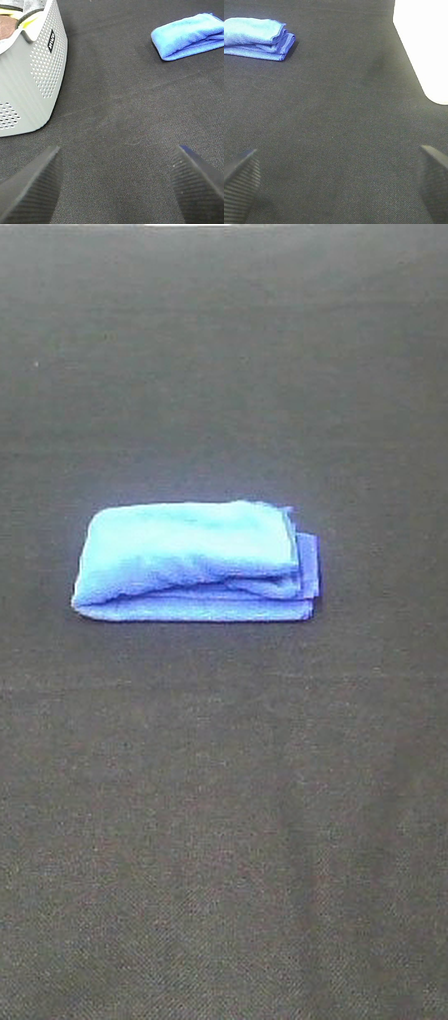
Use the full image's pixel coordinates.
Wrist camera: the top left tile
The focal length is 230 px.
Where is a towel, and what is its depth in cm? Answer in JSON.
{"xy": [192, 36], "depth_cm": 51.2}
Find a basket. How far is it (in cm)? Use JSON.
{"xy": [28, 89], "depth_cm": 38.7}
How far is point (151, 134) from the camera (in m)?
0.42
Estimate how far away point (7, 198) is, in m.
0.07
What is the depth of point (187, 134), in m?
0.41
